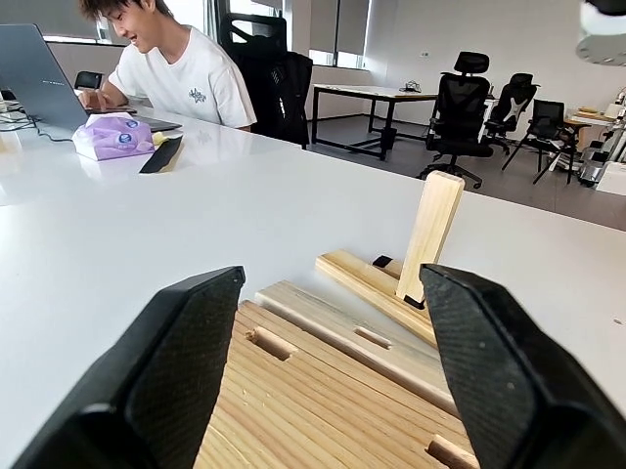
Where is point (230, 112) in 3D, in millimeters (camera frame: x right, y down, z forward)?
(-305, -470, 991)

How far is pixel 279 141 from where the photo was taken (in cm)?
86.5

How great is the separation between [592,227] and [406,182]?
0.330 m

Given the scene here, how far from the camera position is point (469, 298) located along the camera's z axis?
6.9 cm

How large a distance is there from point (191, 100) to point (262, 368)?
1050 millimetres

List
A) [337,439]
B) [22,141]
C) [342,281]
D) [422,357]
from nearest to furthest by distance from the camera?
1. [337,439]
2. [422,357]
3. [342,281]
4. [22,141]

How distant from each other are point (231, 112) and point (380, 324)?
3.169 feet

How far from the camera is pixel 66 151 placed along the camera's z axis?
1.952 feet

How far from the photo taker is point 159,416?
0.180ft

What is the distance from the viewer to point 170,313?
64 mm

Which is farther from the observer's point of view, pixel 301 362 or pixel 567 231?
pixel 567 231

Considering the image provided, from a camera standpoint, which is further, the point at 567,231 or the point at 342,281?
the point at 567,231

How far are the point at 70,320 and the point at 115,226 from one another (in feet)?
0.545

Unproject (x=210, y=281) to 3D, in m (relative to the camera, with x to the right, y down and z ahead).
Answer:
(-0.030, 0.008, 0.079)

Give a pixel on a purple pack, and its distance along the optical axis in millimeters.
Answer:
(112, 137), 567 millimeters

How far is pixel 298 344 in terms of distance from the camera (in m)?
0.216

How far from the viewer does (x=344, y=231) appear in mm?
421

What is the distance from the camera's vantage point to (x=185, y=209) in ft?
1.415
